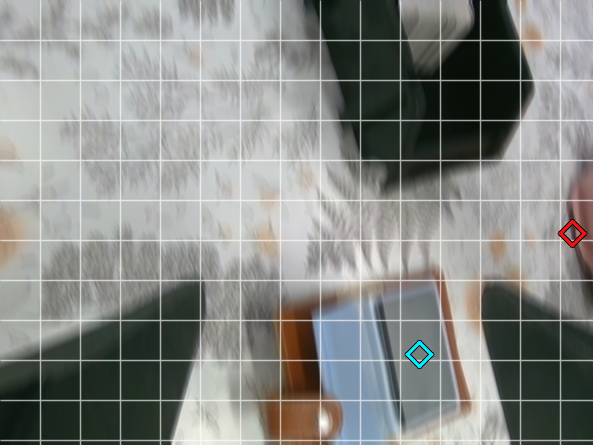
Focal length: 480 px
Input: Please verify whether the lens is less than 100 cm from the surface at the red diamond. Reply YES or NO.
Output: YES
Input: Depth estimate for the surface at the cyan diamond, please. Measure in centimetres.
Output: roughly 32.4 cm
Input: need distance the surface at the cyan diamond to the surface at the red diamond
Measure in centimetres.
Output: roughly 23.8 cm
